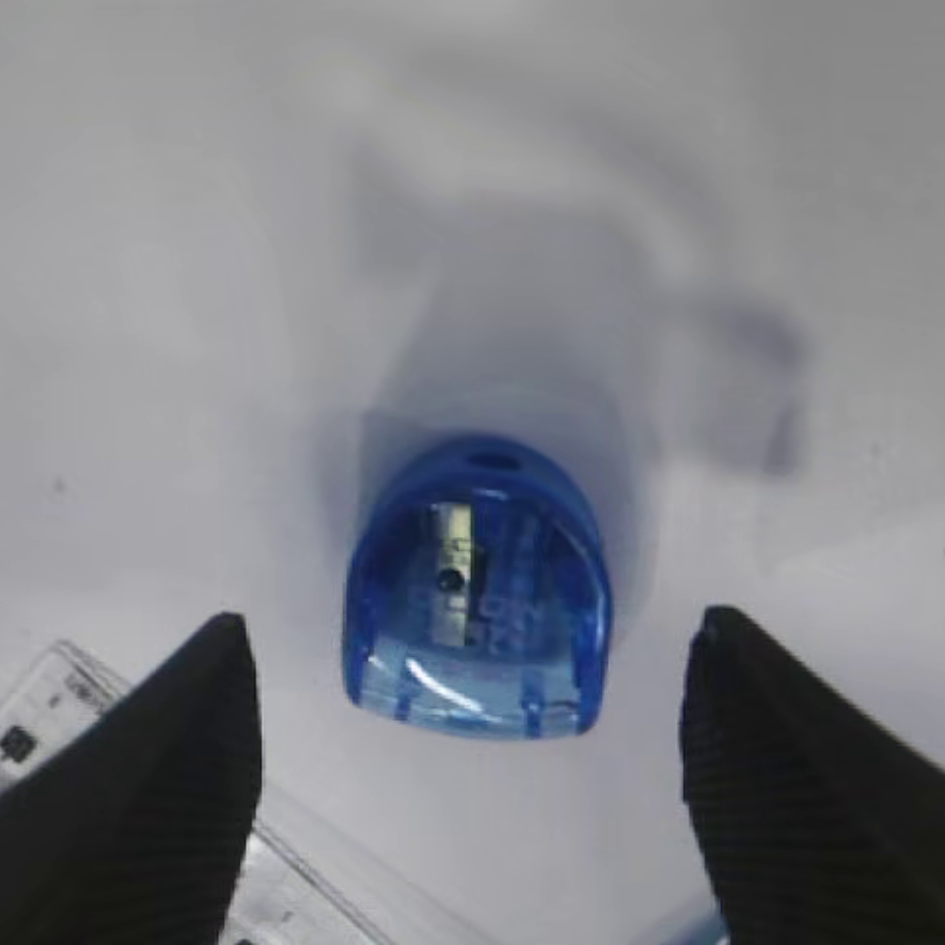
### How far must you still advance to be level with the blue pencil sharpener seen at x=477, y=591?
0.010 metres or so.

